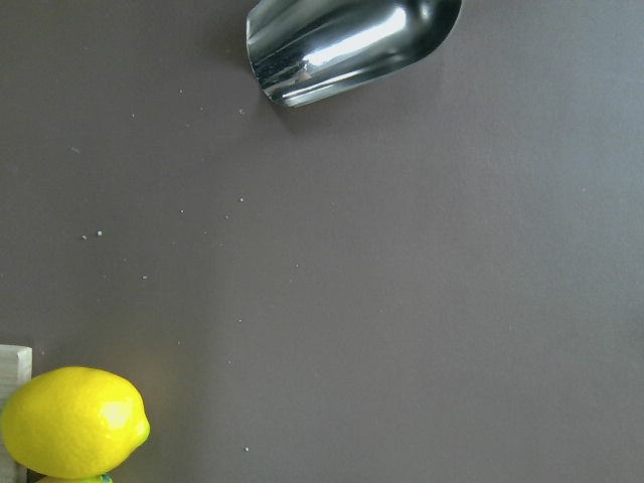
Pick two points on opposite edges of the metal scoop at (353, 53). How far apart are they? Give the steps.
Physical span ≈ 12.3 cm
Edges: (248, 53), (430, 53)
Apparent span = 430 − 248 = 182 px
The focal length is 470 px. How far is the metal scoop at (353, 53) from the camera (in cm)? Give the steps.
Depth = focal length × physical span / apparent span = 470 × 12.3 / 182 = 31.8 cm
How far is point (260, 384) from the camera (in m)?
0.340
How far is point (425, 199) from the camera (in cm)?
34.2
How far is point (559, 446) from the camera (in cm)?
35.1
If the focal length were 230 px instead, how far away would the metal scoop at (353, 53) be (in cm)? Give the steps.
Depth = focal length × physical span / apparent span = 230 × 12.3 / 182 = 15.5 cm
